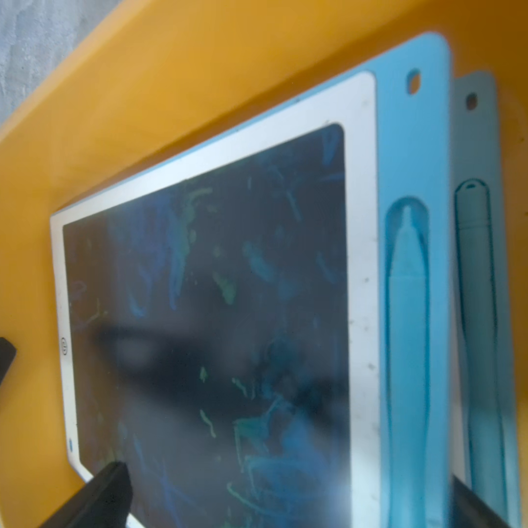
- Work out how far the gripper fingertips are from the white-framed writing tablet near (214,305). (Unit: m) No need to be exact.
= 0.07
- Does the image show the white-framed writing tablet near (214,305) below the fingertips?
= no
